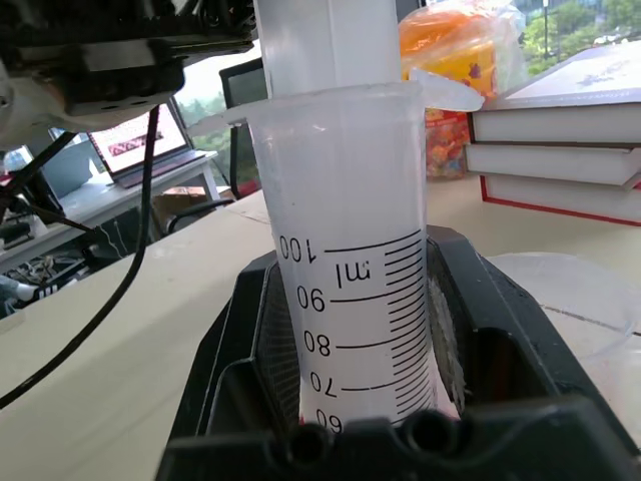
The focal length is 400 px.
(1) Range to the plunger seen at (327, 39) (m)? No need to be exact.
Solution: 0.07
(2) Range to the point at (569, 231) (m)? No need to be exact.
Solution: 0.33
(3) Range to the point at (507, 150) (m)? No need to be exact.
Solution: 0.36
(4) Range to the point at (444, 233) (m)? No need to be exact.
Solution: 0.09
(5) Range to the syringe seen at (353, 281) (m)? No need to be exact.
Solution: 0.08
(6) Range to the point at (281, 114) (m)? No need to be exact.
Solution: 0.07
